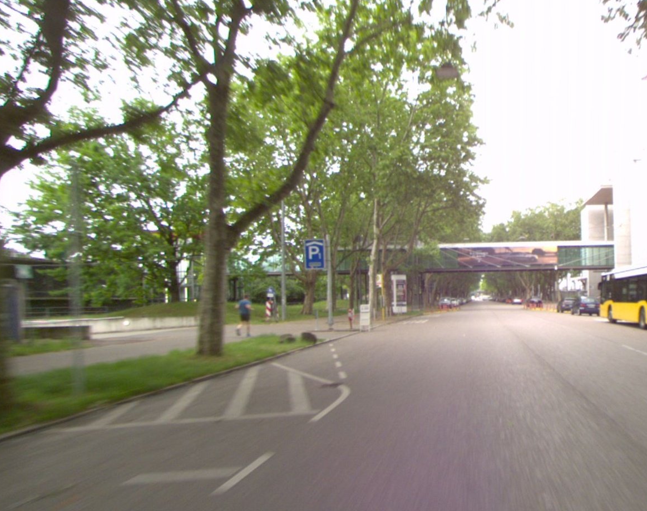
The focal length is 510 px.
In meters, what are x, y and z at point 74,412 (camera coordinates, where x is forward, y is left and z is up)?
(9.90, 3.93, -2.68)

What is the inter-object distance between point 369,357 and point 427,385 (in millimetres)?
5678

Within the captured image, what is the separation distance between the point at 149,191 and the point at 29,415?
93.3 feet

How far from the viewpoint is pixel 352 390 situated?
971cm

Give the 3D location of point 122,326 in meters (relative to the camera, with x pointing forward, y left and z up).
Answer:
(36.31, 11.62, -4.58)

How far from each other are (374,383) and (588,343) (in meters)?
9.00

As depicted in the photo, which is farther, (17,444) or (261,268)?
(261,268)

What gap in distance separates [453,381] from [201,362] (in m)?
7.47

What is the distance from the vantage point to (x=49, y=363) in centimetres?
1634

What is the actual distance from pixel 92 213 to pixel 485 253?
39619mm

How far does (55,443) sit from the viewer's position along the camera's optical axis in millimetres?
8429

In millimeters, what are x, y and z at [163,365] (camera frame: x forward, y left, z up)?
(13950, 3643, -2762)

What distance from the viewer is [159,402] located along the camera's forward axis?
11074 mm

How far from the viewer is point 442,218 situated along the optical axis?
160 feet

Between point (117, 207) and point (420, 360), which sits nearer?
point (420, 360)

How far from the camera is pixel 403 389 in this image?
30.1 feet

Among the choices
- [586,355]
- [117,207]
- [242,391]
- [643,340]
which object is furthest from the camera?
[117,207]

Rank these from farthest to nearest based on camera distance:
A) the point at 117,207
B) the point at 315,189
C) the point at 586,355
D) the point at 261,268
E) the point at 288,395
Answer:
the point at 315,189
the point at 261,268
the point at 117,207
the point at 586,355
the point at 288,395

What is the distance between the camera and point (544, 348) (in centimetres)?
1412

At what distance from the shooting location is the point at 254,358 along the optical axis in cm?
1562

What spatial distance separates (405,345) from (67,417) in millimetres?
10434

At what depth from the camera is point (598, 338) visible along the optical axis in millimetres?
16418

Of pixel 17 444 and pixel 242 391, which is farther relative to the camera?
pixel 242 391
